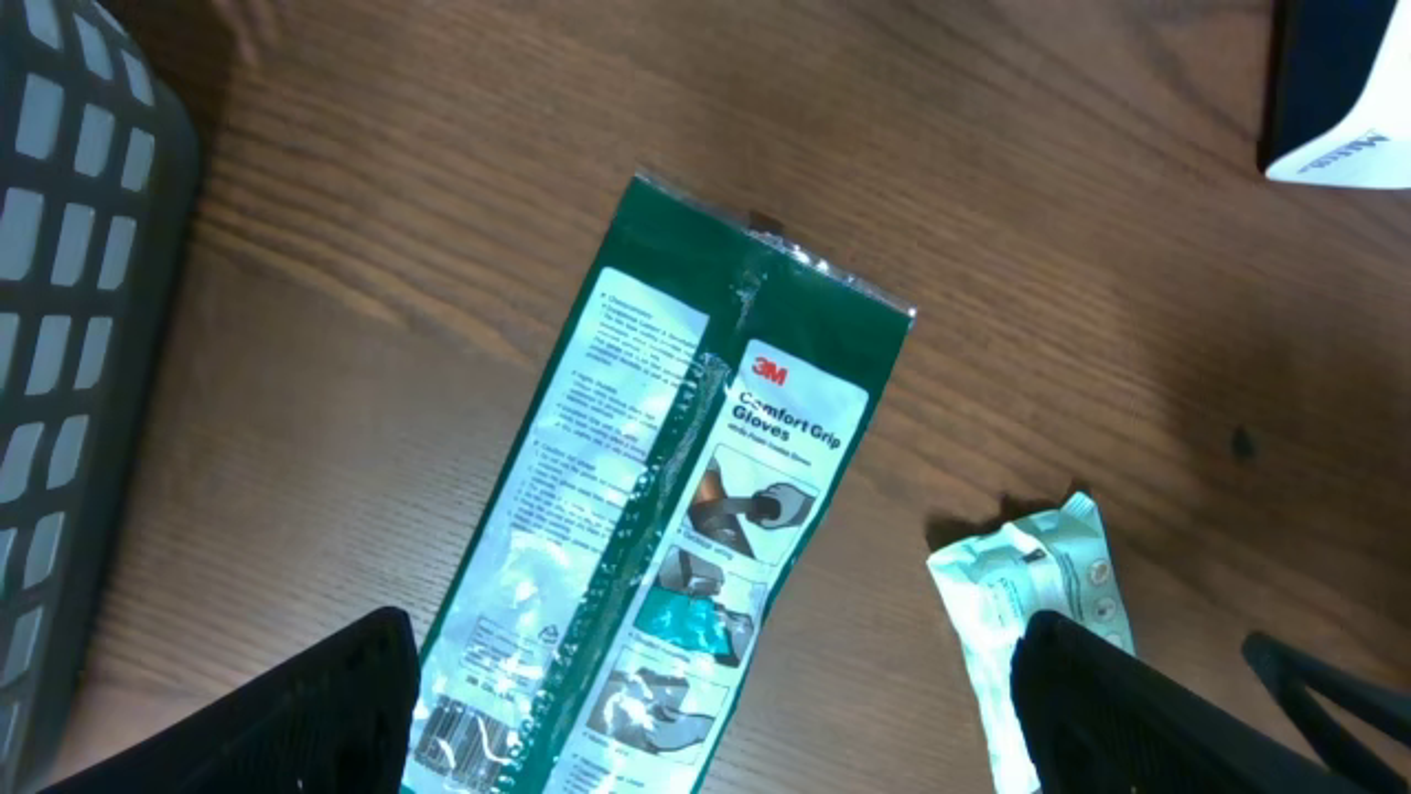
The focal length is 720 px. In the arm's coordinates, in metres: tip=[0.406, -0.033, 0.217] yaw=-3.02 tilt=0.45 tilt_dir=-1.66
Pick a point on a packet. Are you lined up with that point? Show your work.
Packet: at (717, 373)
Spot straight below the gripper: (657, 467)
Offset right in the picture ≈ 0.025 m
Offset up in the picture ≈ 0.040 m
Picture right, in the arm's axes = (cos(yaw), sin(yaw)) = (cos(-3.02), sin(-3.02)) = (-0.993, -0.121)
Picture up, in the arm's axes = (-sin(yaw), cos(yaw)) = (0.121, -0.993)
Move = offset right * picture right + offset up * picture up = 0.025 * (-0.993, -0.121) + 0.040 * (0.121, -0.993) = (-0.020, -0.043) m
Goal = tip + move = (0.406, -0.033) + (-0.020, -0.043) = (0.386, -0.076) m
Distance to move = sqrt((-0.020)^2 + (-0.043)^2) = 0.047 m
Lined up (within 0.02 m)? 0.047 >= 0.02, so no
